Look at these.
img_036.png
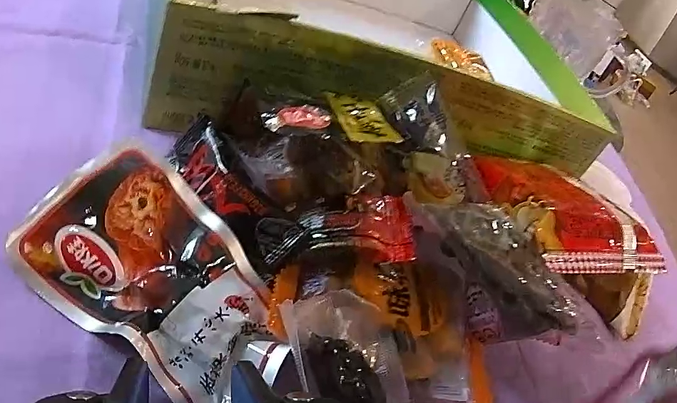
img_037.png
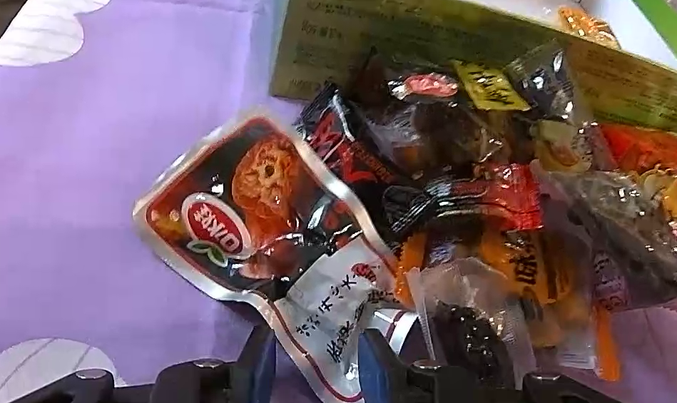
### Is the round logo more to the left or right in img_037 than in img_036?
right

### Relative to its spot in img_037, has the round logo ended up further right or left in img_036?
left

